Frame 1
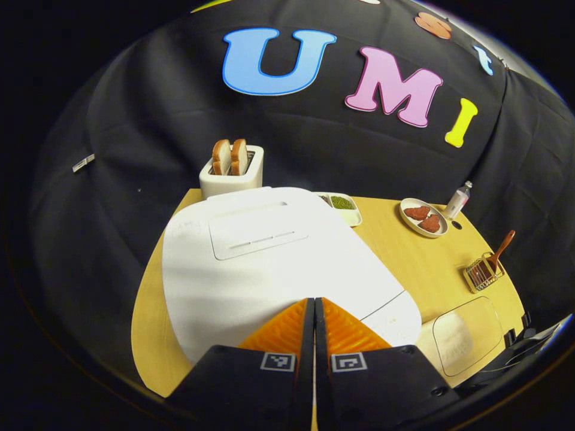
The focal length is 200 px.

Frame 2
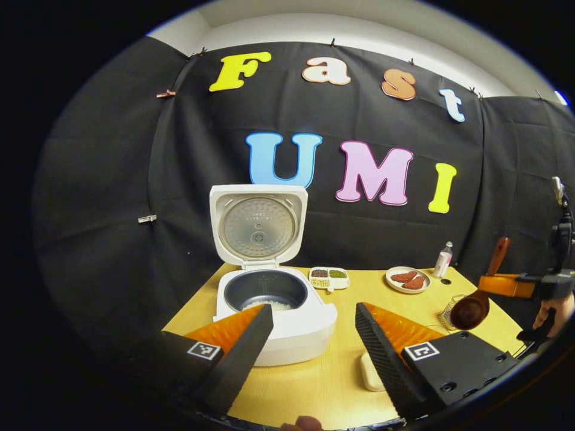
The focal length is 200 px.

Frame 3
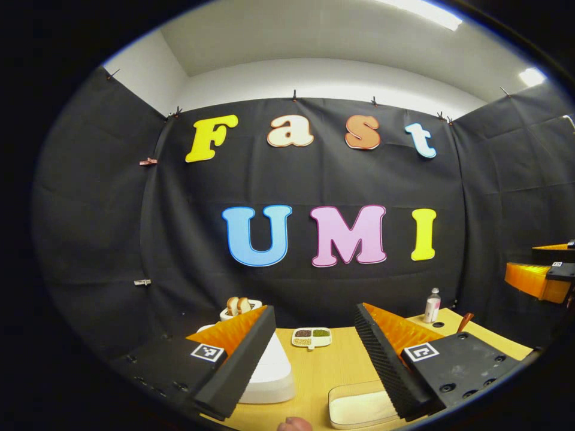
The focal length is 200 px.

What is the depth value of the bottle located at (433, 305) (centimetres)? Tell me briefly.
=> 52.4 cm, roughly.
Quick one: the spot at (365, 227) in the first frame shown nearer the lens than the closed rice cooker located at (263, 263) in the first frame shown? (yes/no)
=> No.
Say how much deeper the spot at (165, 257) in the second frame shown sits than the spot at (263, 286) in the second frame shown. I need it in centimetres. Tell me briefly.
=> Around 31.4 cm, I think.
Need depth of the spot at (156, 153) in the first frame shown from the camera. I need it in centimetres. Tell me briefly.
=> Roughly 50.3 cm.
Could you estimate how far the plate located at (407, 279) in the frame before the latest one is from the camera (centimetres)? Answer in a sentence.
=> The camera is 63.4 cm from the plate located at (407, 279) in the frame before the latest one.
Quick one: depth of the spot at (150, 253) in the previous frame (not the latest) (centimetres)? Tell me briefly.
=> 74.7 cm.
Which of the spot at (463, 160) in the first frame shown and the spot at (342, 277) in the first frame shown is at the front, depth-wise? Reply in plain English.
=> The spot at (342, 277) in the first frame shown, it seems.
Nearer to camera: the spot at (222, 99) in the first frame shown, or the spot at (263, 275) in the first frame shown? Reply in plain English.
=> The spot at (263, 275) in the first frame shown, by the look of it.
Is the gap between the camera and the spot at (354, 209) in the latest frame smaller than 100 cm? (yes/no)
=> Yes.
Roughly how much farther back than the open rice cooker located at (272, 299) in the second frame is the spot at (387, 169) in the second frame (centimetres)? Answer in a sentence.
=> The spot at (387, 169) in the second frame is farther by 24.0 cm.
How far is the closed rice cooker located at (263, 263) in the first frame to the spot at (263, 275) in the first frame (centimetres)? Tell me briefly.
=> 1.5 cm or so.
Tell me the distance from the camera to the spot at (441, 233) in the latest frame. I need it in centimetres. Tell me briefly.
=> Somewhere near 75.0 cm.
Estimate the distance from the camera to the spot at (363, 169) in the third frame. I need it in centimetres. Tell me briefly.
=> 84.5 cm or so.
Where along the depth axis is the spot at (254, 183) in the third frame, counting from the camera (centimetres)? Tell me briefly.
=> 88.5 cm or so.
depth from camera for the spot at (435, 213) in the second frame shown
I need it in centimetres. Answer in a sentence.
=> I'd estimate 76.0 cm.
